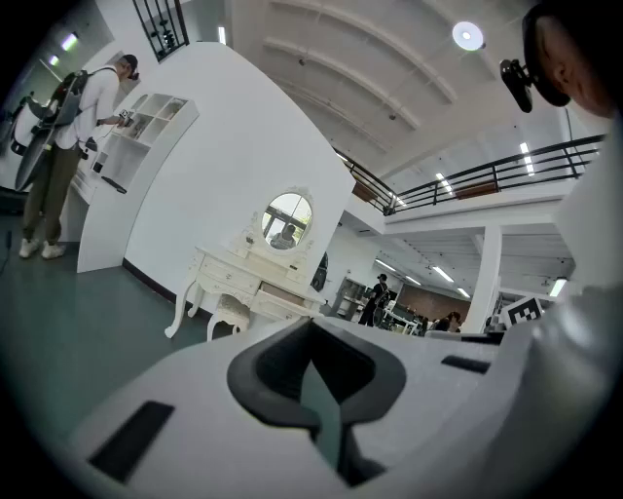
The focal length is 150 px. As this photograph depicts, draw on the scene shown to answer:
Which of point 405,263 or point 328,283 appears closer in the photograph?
point 328,283

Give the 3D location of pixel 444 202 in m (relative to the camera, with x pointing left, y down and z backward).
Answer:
(-2.638, -0.885, -2.247)

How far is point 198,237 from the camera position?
44.39 inches

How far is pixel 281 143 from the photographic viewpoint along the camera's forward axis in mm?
1305

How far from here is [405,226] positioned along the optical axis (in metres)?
2.95

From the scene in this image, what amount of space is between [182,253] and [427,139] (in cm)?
602.9

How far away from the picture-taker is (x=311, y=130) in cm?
140.9

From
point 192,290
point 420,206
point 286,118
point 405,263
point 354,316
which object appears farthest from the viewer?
point 405,263

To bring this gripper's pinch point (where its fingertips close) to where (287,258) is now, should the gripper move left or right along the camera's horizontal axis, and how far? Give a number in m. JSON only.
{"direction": "left", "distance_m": 0.227}

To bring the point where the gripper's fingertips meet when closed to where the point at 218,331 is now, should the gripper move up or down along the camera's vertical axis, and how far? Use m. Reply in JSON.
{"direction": "down", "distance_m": 0.738}

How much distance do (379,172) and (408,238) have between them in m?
3.18

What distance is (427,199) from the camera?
281.8 centimetres

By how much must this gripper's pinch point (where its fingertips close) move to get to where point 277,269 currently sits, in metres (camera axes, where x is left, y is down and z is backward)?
(0.299, 0.145, -1.142)

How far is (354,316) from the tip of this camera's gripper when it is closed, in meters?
4.84

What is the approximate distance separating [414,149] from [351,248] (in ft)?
12.54

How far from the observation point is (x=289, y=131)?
1.33 metres

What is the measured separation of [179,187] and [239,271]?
1088 millimetres

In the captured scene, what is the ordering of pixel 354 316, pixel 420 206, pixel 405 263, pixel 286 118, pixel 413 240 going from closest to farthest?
pixel 286 118, pixel 420 206, pixel 413 240, pixel 354 316, pixel 405 263

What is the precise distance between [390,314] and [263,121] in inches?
242.89

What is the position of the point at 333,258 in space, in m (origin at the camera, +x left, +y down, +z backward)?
(-0.671, 0.363, -4.394)

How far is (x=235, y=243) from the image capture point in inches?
43.89

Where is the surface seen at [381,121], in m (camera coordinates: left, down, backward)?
(-2.346, -4.224, -3.749)

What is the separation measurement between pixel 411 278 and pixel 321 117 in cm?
701.1

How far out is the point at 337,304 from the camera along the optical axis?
168.97 inches

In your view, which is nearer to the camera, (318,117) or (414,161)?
(414,161)

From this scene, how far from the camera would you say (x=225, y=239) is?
1195mm

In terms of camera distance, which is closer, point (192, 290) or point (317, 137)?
point (192, 290)
